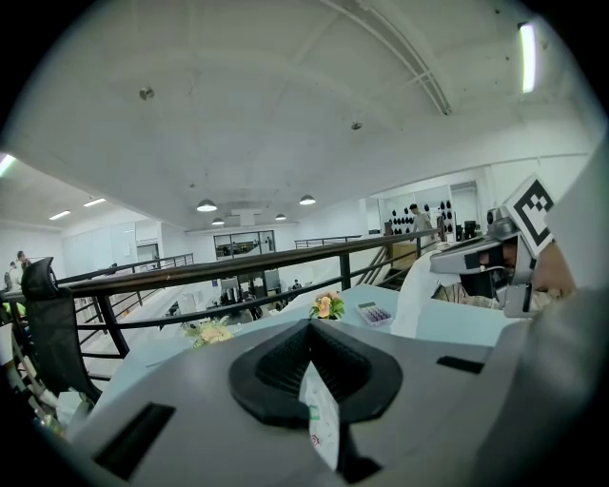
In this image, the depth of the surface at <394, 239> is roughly 121.6 centimetres.
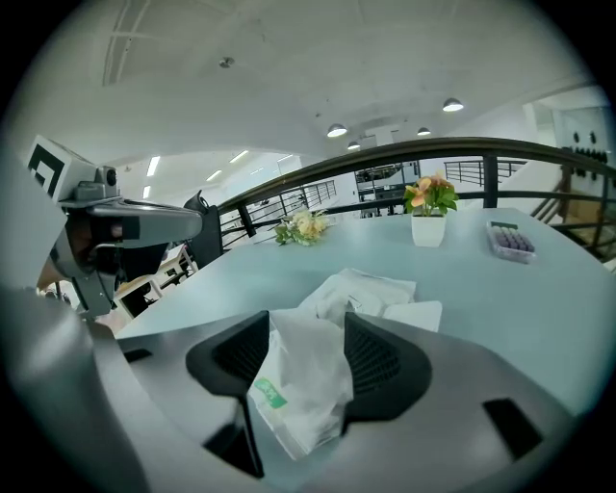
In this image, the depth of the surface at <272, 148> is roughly 318.4 centimetres.
